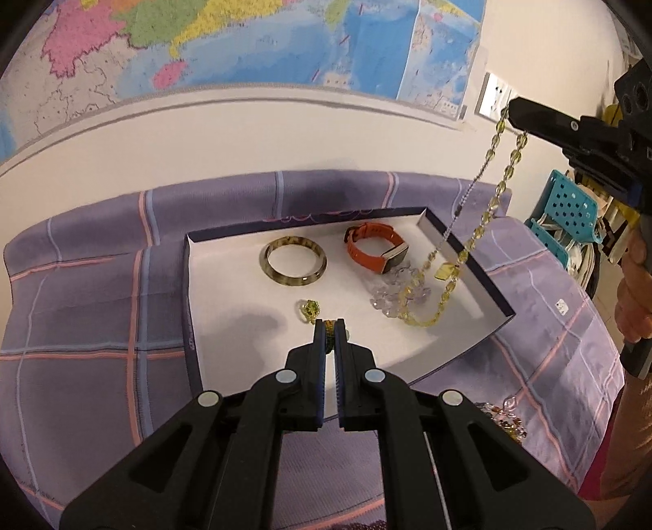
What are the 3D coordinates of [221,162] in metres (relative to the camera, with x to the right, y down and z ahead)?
(-0.126, -0.119, 0.261)

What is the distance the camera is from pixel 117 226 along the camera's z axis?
22.1 centimetres

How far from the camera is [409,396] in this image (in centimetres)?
6.6

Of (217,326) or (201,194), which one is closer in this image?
(217,326)

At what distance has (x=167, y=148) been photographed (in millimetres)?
219

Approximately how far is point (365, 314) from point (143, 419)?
20.6cm

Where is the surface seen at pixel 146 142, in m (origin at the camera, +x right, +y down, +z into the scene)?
(-0.202, -0.135, 0.201)

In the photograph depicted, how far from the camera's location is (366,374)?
0.078 metres

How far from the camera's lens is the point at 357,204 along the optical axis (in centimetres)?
34.9

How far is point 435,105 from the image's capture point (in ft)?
0.976

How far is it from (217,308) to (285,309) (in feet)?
0.195

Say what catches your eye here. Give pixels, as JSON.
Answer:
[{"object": "purple plaid cloth", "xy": [94, 310]}, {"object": "yellow bead necklace", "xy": [487, 216]}, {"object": "orange-strapped watch", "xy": [377, 247]}, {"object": "shallow white-lined box", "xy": [457, 246]}, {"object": "small green ring", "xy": [311, 311]}, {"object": "translucent bangle", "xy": [296, 261]}]

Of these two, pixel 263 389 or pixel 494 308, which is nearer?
pixel 263 389

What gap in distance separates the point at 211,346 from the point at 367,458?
0.470ft

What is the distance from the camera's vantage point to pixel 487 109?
32.4 cm

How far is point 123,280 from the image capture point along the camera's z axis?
0.616ft

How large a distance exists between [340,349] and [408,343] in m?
0.136

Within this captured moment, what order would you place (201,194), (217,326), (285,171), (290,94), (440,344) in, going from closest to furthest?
(217,326) < (440,344) < (290,94) < (201,194) < (285,171)
